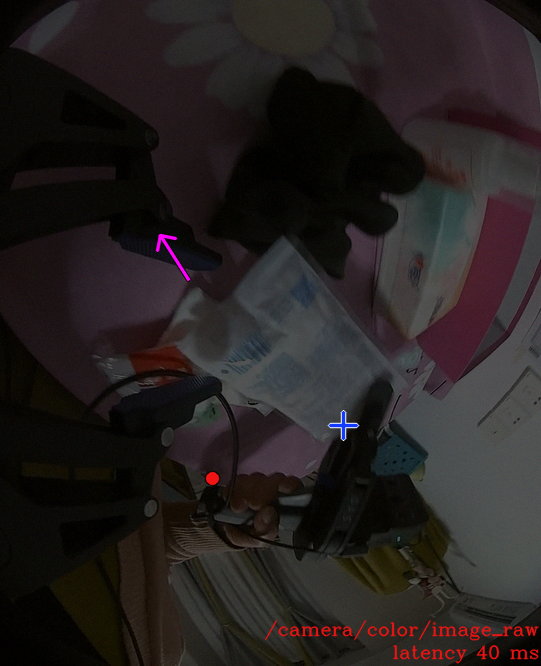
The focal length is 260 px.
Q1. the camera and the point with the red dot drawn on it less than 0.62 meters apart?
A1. yes

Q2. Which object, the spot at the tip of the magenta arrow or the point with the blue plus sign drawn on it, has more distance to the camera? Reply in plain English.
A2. The point with the blue plus sign drawn on it is further away.

